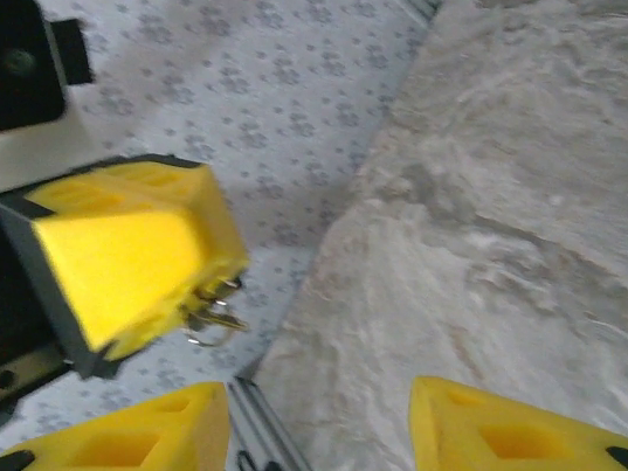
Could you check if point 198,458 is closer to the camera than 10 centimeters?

Yes

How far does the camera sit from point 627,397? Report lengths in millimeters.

307 millimeters

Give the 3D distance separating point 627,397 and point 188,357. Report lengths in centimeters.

57.6 centimeters

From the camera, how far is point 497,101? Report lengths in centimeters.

53.2 centimeters

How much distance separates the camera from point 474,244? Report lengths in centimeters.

47.2 centimeters

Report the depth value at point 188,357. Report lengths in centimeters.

70.9 centimeters

